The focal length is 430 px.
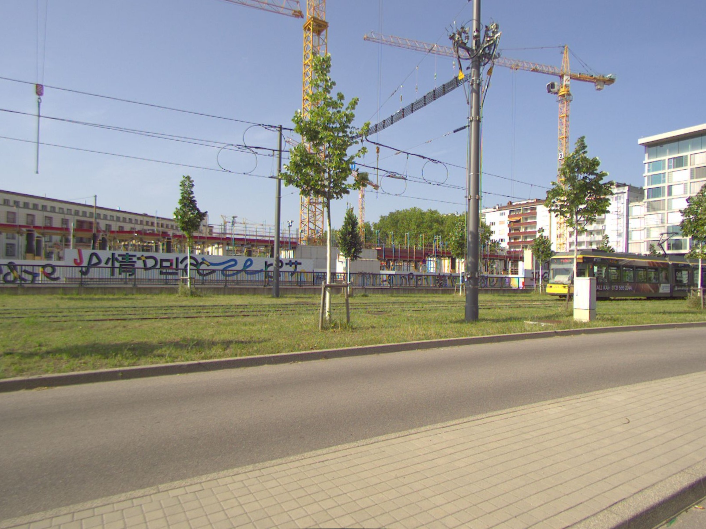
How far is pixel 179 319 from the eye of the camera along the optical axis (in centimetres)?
1192

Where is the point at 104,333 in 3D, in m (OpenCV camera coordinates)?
(-5.06, 1.36, 8.73)

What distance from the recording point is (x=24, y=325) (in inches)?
388

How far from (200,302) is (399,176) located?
32.4 ft

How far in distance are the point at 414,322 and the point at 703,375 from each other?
6424mm

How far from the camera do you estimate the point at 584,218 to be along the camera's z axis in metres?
15.0

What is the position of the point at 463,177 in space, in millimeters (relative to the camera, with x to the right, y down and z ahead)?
(3195, -2431, 12712)

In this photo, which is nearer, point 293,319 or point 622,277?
point 293,319

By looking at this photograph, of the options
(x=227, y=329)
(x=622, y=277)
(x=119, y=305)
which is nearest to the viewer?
(x=227, y=329)

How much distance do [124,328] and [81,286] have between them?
1473cm

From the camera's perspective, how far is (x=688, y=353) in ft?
27.4

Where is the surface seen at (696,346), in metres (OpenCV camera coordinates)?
(7.17, 1.65, 9.21)

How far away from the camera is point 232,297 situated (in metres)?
21.5

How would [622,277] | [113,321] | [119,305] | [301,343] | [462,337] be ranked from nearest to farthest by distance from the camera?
[301,343], [462,337], [113,321], [119,305], [622,277]

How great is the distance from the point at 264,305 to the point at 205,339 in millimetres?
9038

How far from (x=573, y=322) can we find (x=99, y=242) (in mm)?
39051

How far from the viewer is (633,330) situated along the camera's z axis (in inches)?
450

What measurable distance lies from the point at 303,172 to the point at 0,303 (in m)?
12.3

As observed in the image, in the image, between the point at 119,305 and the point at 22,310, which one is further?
the point at 119,305

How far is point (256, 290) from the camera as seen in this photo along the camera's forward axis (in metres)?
26.7

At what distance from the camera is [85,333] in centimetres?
836

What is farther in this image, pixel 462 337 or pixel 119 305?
pixel 119 305

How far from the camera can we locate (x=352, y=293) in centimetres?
2904
